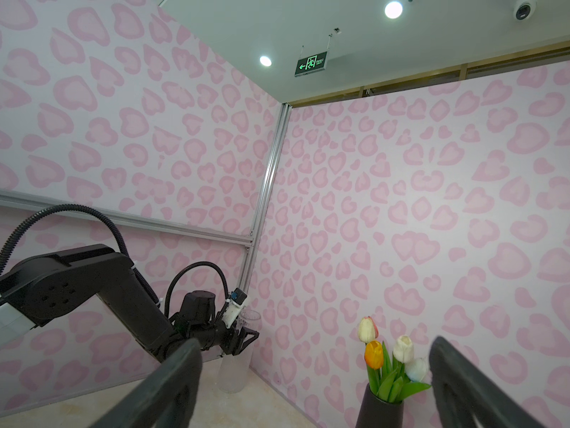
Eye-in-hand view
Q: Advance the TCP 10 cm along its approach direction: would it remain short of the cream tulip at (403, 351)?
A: yes
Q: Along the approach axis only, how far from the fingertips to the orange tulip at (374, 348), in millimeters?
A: 210 mm
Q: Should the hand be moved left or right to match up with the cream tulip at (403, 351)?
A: right
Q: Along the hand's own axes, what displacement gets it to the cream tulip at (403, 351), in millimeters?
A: right: 158 mm, down: 298 mm, forward: 210 mm
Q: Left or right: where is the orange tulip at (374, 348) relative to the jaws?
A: right
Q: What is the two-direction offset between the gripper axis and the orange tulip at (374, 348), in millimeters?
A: right: 107 mm, down: 291 mm
